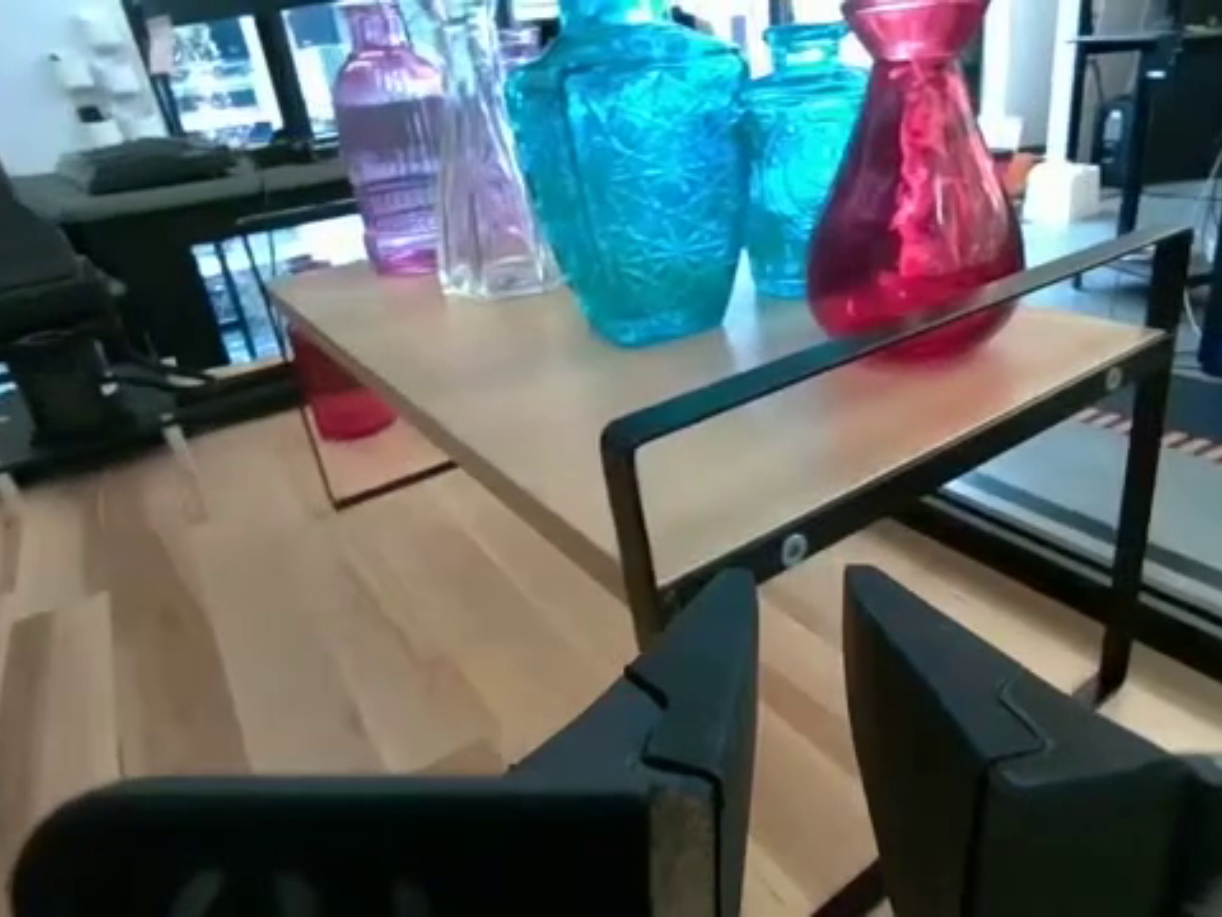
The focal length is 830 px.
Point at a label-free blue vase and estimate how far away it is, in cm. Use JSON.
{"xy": [622, 100], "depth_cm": 25.3}
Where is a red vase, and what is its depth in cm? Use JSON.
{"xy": [917, 238], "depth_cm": 24.1}
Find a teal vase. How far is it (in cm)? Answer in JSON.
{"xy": [803, 100], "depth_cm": 29.4}
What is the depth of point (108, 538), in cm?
51.4
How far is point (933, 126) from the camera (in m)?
0.236
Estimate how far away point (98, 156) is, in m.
1.049
